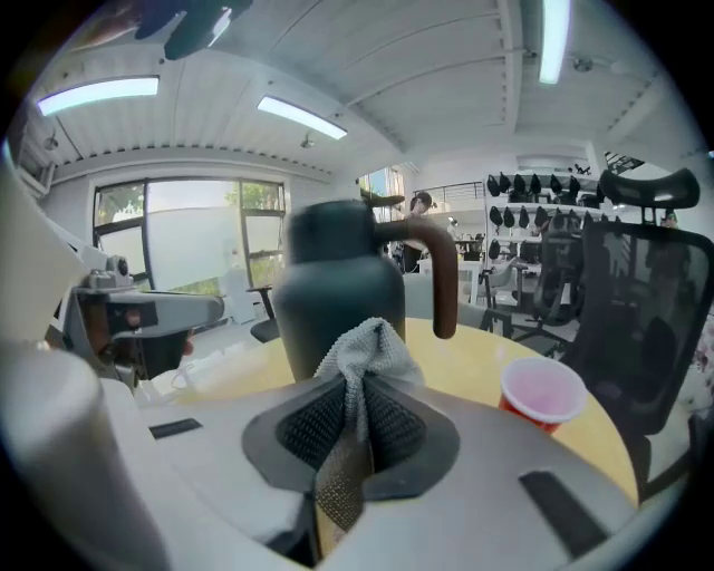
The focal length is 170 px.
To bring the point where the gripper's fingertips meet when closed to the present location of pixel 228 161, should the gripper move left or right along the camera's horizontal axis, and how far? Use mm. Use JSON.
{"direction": "left", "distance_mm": 2114}

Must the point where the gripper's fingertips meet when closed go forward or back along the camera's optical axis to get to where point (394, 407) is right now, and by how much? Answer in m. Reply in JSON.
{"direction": "back", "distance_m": 0.030}

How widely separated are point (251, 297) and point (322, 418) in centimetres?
294.1

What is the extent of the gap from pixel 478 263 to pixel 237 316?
10.323 ft

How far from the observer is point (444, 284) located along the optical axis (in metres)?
0.134

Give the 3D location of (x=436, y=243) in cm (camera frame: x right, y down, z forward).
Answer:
(6.5, -3.8, 12.7)

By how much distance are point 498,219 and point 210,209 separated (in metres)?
4.374

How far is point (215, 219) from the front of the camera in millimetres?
2334

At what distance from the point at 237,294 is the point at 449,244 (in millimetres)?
2883

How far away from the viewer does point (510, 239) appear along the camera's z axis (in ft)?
5.422

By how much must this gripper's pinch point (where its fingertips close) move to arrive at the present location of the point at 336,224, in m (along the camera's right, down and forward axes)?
(-0.008, -0.103, 0.016)

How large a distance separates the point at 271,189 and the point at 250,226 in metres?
0.948

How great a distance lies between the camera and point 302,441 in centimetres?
7.1

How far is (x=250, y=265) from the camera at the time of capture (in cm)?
300.4

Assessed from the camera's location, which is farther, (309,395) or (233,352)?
(233,352)

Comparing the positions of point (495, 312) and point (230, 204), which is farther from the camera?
point (230, 204)

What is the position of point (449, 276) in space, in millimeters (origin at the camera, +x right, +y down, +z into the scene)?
(77, -12, 131)

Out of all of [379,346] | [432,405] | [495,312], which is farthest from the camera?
[495,312]

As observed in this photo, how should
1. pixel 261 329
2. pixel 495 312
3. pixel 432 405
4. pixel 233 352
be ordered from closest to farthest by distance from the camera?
pixel 432 405 → pixel 495 312 → pixel 261 329 → pixel 233 352

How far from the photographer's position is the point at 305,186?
3320 millimetres

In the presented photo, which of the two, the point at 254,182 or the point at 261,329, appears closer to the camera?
the point at 261,329

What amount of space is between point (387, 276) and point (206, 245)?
11.338 ft

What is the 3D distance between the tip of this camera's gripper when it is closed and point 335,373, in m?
0.011

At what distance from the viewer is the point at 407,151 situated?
2558mm

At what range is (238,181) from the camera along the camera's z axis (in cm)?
245.9

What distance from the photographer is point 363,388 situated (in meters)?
0.097

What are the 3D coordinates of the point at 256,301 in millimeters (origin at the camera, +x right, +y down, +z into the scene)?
(-1756, 197, 2703)
